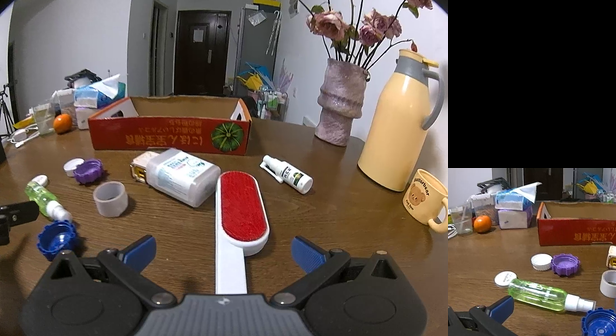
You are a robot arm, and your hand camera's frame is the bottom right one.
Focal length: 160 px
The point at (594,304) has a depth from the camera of 187 mm.
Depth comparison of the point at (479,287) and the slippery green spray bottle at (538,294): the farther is the point at (479,287).
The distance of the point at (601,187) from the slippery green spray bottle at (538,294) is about 2376 mm.
